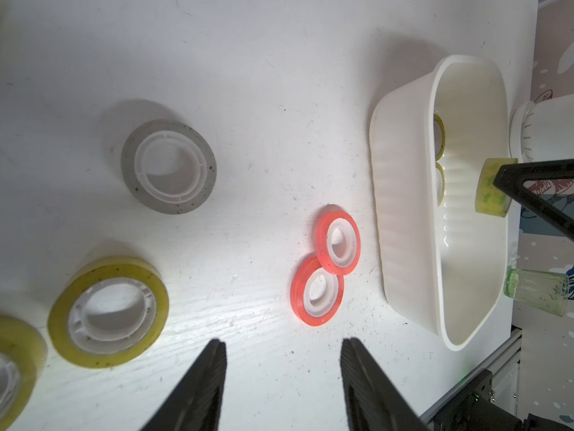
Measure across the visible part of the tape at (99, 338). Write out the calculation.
True size ≈ 4.7 cm
Edge pixels: (69, 284), (151, 344)
Size in the image = √((151 − 69)² + (344 − 284)²) = 102 px
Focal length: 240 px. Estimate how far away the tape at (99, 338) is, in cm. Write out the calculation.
Distance = focal length × true size / size in the image = 240 × 4.7 / 102 = 11.1 cm
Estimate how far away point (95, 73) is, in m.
0.121
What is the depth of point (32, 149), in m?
0.111
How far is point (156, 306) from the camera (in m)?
0.127
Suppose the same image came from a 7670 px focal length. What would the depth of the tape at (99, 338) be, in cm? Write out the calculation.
Distance = focal length × true size / size in the image = 7670 × 4.7 / 102 = 353.4 cm
